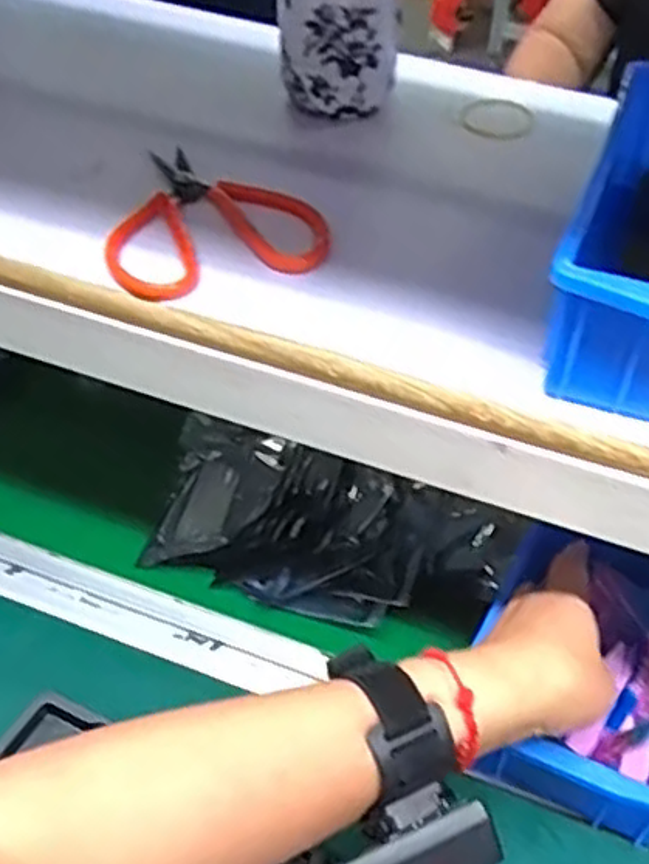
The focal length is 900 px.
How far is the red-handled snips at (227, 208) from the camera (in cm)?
44.1
